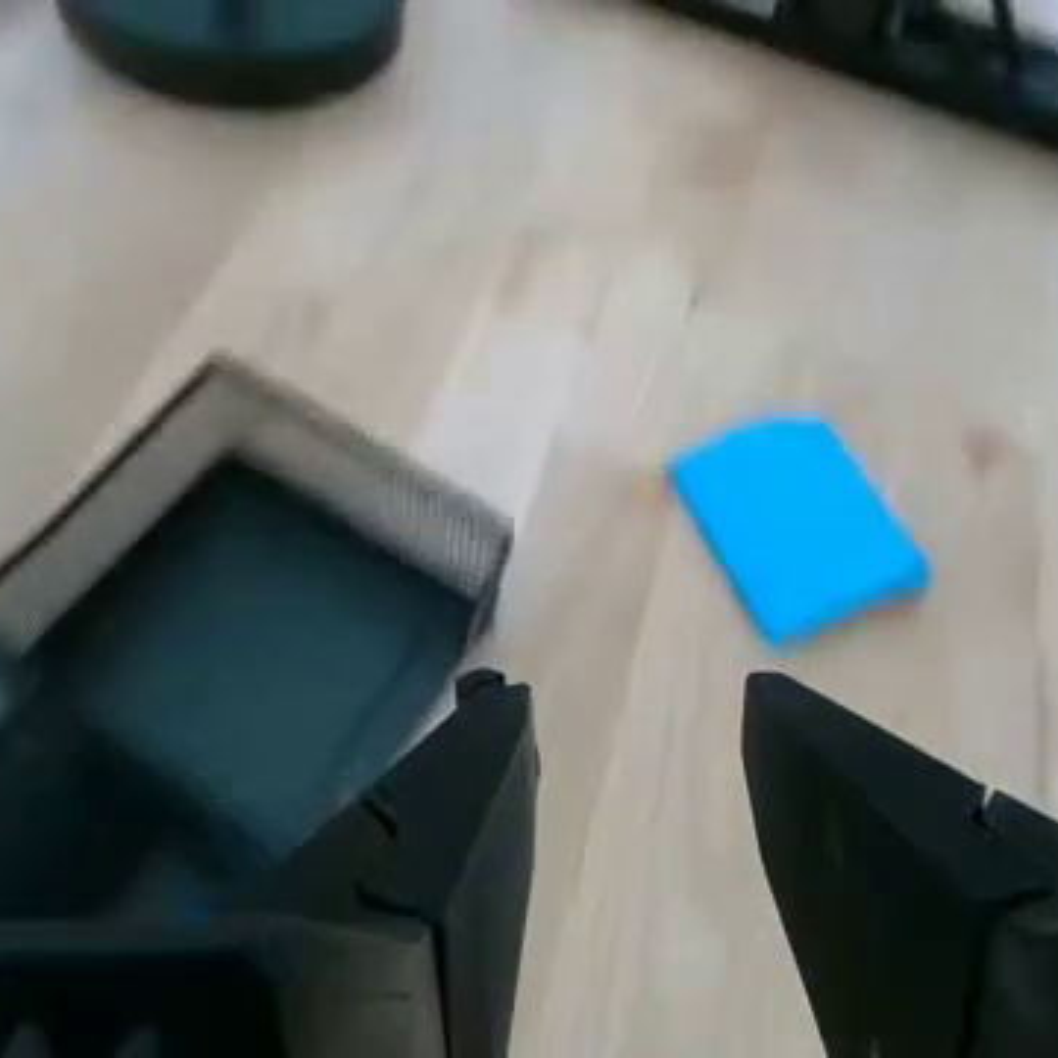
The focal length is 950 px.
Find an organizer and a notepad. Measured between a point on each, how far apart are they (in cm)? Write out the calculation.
Organizer: pixel (230, 630), depth ≈ 28.5 cm
Notepad: pixel (794, 524), depth ≈ 33.8 cm
Gap across the image ≈ 18.6 cm
Depth gap = 33.8 - 28.5 = 5.3 cm
Straight-line distance = √(gap across the image² + depth gap²) = √(18.6² + 5.3²) = 19.3 cm
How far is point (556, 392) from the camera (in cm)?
35.8
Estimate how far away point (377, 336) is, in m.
0.356
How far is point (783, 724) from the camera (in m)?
0.090
